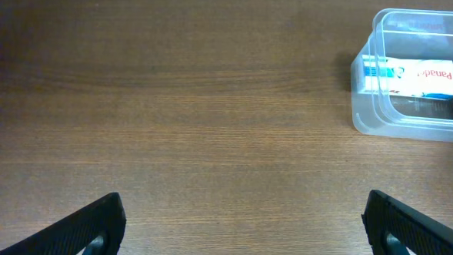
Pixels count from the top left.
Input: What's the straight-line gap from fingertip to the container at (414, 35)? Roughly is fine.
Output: 32 centimetres
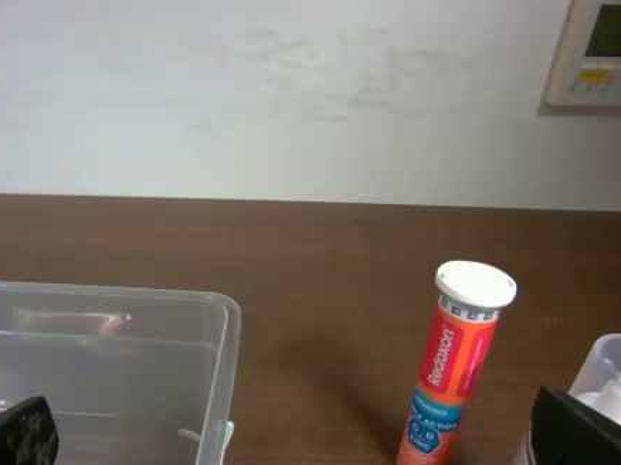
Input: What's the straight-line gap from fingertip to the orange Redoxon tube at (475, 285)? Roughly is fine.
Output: 14 centimetres
